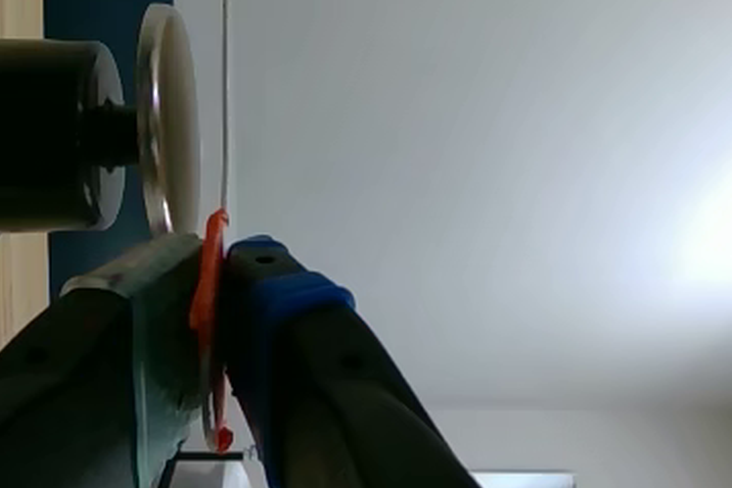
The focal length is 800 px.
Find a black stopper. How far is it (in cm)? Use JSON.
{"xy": [37, 129], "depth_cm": 13.9}
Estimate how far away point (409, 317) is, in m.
2.063
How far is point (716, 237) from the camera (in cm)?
170.1
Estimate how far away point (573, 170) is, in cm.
150.7
